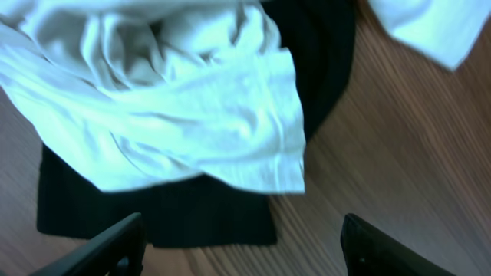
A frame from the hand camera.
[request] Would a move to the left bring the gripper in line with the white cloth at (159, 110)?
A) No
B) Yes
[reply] B)
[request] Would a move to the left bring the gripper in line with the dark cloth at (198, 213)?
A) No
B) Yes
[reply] B)
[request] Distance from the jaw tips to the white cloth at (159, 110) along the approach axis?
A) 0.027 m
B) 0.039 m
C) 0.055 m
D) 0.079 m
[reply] D)
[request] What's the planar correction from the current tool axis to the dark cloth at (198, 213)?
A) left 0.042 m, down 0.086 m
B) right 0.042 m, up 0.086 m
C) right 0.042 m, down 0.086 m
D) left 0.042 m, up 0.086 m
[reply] A)
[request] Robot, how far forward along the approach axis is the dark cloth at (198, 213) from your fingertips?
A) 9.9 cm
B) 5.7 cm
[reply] A)
